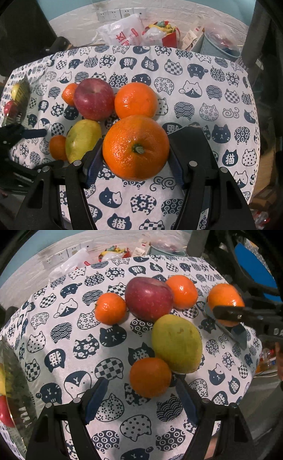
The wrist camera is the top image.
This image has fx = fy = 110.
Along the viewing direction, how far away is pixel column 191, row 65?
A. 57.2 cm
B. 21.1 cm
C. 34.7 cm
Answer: B
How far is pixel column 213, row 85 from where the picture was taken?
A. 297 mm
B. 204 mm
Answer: B
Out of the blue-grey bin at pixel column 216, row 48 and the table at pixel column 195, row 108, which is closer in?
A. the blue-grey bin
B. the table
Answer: B
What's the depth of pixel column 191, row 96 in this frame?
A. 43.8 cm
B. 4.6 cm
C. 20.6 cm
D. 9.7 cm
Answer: C
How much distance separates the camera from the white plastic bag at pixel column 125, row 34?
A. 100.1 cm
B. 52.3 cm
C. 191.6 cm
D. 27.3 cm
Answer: B
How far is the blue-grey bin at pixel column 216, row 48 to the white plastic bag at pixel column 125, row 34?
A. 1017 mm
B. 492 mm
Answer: B
